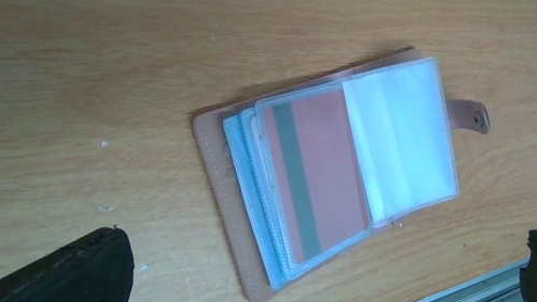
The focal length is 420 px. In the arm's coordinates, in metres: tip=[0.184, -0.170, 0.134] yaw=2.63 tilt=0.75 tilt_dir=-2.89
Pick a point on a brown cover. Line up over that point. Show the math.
Brown cover: at (466, 113)
Where the gripper would land: (180, 182)
Error right in the picture ≈ 0.175 m
Error up in the picture ≈ 0.038 m
Picture right, in the arm's axes = (cos(yaw), sin(yaw)) = (cos(2.63), sin(2.63)) = (-0.872, 0.490)
Picture up, in the arm's axes = (-sin(yaw), cos(yaw)) = (-0.490, -0.872)
Move = error right × picture right + error up × picture up = 0.175 × (-0.872, 0.490) + 0.038 × (-0.490, -0.872) = (-0.171, 0.053) m
Goal = tip + move = (0.184, -0.170) + (-0.171, 0.053) = (0.013, -0.117) m
Distance to move = √((-0.171)² + 0.053²) = 0.179 m
Already lined up (within 0.02 m)? 0.179 ≥ 0.02, so no
